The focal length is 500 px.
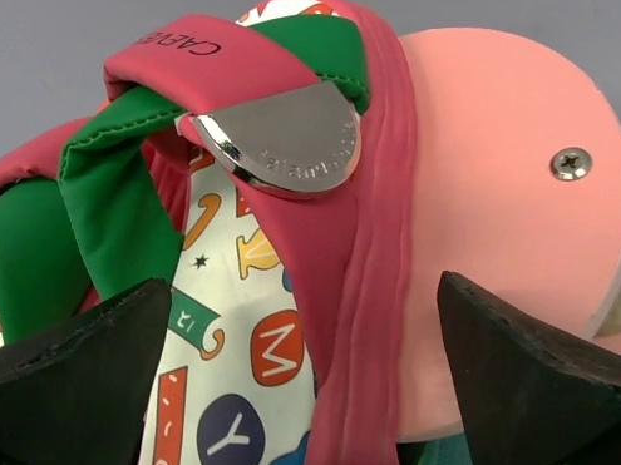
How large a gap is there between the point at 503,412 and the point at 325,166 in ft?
0.255

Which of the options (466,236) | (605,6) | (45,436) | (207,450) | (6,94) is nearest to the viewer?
(45,436)

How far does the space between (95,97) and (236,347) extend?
0.411 m

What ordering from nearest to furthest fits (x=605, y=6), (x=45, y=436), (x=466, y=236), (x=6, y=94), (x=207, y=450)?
1. (x=45, y=436)
2. (x=207, y=450)
3. (x=466, y=236)
4. (x=605, y=6)
5. (x=6, y=94)

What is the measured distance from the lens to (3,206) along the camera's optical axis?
0.191 m

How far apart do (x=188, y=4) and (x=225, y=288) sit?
311 millimetres

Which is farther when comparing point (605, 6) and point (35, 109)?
point (35, 109)

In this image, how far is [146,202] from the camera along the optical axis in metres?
0.177

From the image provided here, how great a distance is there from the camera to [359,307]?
14.5 centimetres

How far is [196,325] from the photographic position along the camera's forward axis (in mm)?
164

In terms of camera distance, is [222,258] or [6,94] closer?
[222,258]

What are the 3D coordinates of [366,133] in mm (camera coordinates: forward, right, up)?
(169, 19, 34)

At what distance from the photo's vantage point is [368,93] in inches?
6.72

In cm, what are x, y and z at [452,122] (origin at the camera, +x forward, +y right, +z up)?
(19.4, 5.6, 4.4)

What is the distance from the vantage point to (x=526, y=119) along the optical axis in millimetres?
176

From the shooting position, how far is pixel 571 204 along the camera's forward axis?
0.506 ft

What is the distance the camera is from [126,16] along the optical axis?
0.401 metres

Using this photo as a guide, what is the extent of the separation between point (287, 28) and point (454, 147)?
0.077m

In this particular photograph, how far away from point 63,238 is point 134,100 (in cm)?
7.1

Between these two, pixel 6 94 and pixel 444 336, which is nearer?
pixel 444 336

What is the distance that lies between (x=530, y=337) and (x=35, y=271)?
0.175 m

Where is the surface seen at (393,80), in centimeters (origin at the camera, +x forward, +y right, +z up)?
(18.4, 3.1, 5.7)

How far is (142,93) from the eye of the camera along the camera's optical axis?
0.159 m
